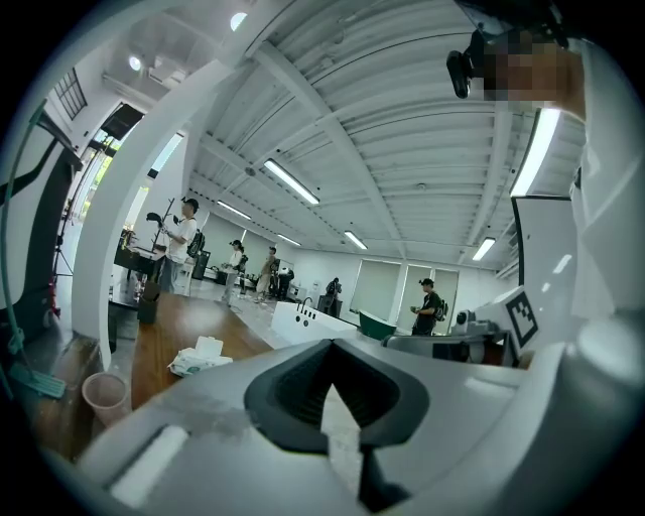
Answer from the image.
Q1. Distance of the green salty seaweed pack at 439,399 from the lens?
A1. This photo doesn't show any green salty seaweed pack.

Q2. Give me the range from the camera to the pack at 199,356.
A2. The pack at 199,356 sits about 0.32 m away.

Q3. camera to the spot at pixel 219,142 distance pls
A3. Roughly 1.86 m from the viewpoint.

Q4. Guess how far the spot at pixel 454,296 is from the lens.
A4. Looks like 3.52 m.

